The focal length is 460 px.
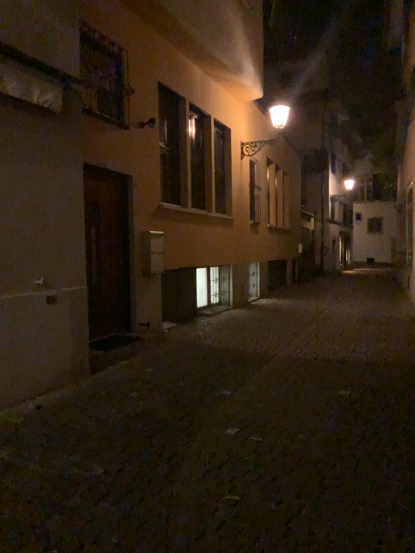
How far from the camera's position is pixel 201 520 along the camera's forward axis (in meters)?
2.47

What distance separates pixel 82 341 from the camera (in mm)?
4969

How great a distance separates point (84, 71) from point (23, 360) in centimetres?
308

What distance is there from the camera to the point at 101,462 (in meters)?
3.08

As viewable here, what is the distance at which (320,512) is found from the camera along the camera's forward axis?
8.28ft

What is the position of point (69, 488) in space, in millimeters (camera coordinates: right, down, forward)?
(-829, 1314, 2766)

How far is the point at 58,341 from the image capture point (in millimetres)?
4590

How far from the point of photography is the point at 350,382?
465 centimetres

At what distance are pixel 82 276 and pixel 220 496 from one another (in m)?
2.98

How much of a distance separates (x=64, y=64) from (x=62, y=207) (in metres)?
1.41

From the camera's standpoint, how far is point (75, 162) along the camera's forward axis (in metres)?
4.80

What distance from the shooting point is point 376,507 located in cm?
255

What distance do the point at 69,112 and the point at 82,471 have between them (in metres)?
3.38

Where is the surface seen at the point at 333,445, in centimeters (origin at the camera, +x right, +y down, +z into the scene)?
(91, 125, 329)

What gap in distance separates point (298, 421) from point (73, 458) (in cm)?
177

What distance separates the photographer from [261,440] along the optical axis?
135 inches

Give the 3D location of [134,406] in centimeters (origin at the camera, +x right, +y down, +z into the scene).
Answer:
(-65, 122, 412)

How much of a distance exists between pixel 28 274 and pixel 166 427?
6.18 ft
